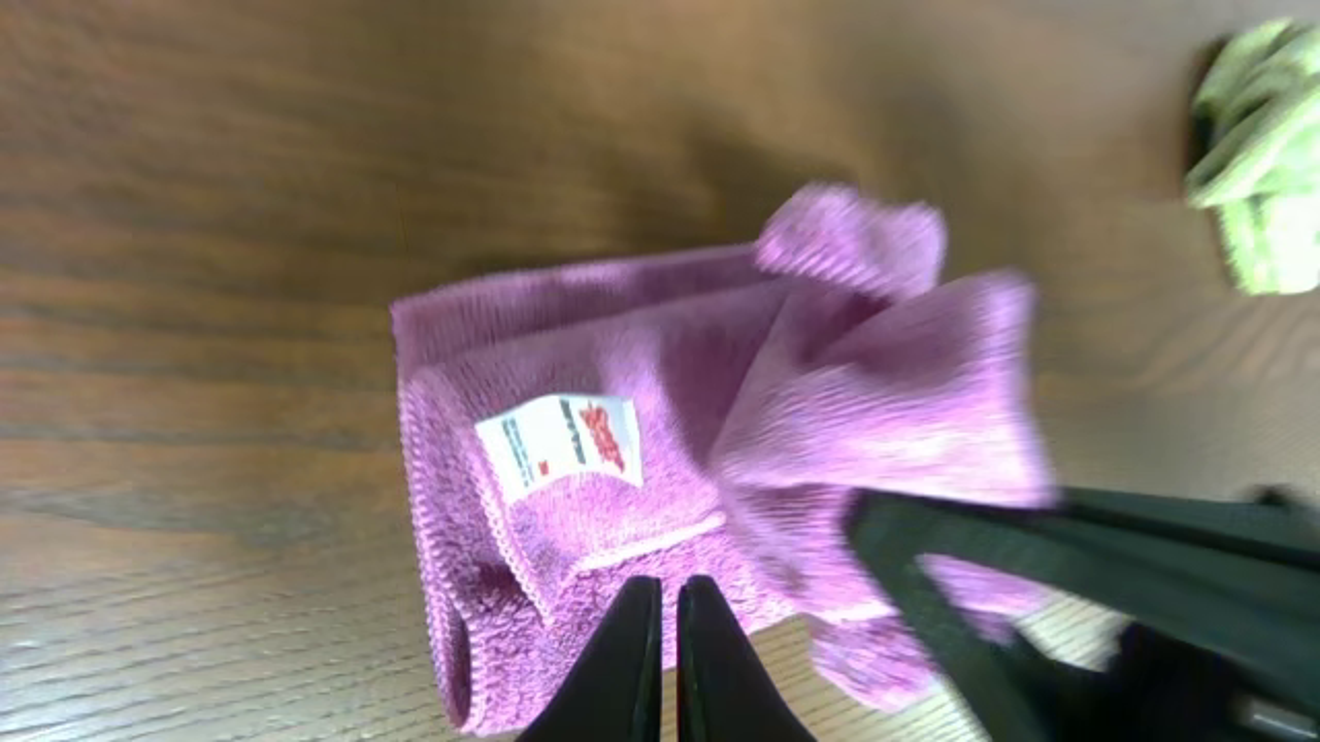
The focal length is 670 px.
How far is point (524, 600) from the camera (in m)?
0.15
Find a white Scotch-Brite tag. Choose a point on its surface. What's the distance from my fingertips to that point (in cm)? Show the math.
Where the fingertips would meet: at (658, 609), depth ≈ 9.5 cm
White Scotch-Brite tag: at (566, 433), depth ≈ 14.2 cm
Ahead = object depth - fingertip depth = 14.2 - 9.5 = 4.7 cm
Right of the fingertips ≈ -2.0 cm
Down from the fingertips ≈ -2.1 cm
Distance = sqrt(ahead^2 + right^2 + down^2) = sqrt(4.7^2 + (-2.0)^2 + (-2.1)^2) = 5.5 cm
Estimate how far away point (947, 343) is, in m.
0.11
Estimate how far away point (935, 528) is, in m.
0.11
